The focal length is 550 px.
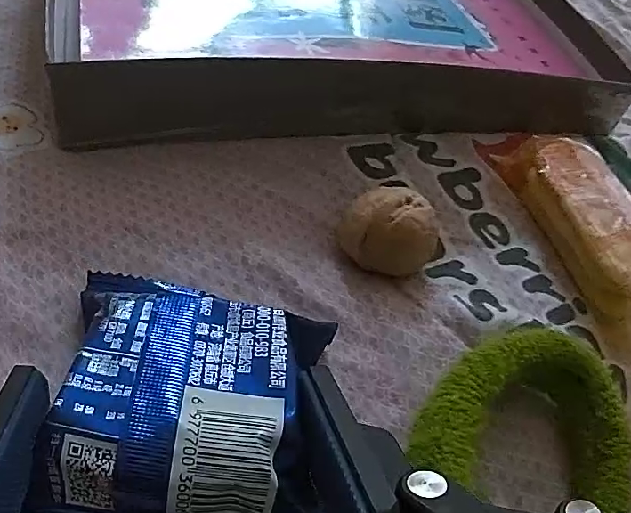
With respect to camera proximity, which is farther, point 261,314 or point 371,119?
point 371,119

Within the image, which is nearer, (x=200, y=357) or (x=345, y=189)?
(x=200, y=357)

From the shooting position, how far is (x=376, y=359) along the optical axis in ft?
0.513

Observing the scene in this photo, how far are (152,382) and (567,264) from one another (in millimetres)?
158

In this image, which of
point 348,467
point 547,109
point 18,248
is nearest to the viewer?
point 348,467

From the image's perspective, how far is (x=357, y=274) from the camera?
6.91 inches

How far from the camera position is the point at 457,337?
0.545 ft

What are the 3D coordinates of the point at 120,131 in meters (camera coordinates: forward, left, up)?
(0.181, 0.068, 0.044)

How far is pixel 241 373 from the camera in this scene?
11.7cm

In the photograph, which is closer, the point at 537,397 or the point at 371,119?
the point at 537,397

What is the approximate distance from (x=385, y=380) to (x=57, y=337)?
3.57 inches

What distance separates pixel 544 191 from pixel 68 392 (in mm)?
182

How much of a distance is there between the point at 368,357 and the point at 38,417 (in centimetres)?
9.2

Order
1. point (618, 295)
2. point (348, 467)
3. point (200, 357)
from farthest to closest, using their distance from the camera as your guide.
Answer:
point (618, 295) > point (200, 357) > point (348, 467)

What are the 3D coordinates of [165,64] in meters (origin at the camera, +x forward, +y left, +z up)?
(0.168, 0.047, 0.063)

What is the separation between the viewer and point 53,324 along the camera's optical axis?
0.440ft

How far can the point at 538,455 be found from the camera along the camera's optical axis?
144 millimetres

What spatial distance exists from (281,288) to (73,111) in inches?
3.63

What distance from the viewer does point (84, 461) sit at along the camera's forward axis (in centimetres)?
9.7

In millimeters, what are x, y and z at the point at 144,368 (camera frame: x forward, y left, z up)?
(113, 36, -24)

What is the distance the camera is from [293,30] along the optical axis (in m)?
0.247

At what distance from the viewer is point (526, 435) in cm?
14.7

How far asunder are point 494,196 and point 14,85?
201 millimetres
